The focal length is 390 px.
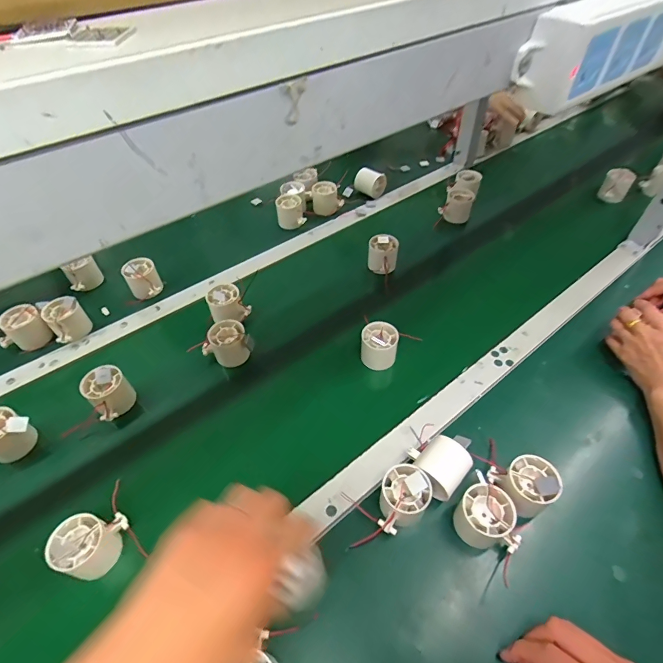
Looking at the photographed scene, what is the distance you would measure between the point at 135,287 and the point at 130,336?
116 mm

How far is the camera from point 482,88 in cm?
23.5

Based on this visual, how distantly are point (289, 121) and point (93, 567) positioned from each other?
47.9cm

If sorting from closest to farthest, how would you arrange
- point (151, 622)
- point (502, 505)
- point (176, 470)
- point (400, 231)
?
point (151, 622), point (502, 505), point (176, 470), point (400, 231)

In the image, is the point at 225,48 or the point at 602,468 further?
the point at 602,468

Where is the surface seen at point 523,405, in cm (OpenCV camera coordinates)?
(27.4, 10.5, 56.2)

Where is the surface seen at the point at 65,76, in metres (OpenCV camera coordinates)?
(-0.080, -0.077, 0.119)

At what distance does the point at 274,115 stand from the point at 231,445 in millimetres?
564

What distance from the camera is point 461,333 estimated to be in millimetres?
1348

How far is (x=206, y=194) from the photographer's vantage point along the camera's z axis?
168 mm

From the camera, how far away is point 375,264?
2.392 feet

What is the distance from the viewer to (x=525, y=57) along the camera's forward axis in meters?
0.238

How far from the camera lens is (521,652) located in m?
0.356

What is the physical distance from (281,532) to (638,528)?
16.91 inches

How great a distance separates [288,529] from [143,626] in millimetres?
130

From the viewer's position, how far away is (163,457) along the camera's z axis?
1.932 feet

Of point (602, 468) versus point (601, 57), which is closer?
point (601, 57)

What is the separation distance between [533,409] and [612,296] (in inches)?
11.37

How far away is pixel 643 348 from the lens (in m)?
0.536

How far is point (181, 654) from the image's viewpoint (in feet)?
0.803

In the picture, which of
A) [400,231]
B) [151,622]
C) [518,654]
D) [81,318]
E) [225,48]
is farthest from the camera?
[400,231]

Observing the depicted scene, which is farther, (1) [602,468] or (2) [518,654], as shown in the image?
(1) [602,468]

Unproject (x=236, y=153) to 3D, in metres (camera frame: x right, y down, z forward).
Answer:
(-0.040, -0.076, 0.167)
